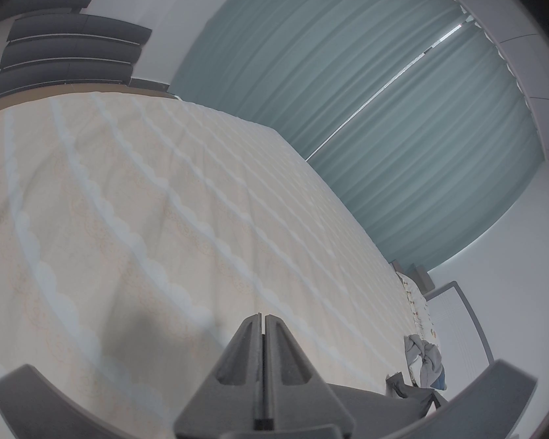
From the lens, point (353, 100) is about 1093 mm away.
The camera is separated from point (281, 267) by 243 mm.
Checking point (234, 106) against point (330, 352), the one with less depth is point (330, 352).
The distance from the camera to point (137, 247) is 120 mm.
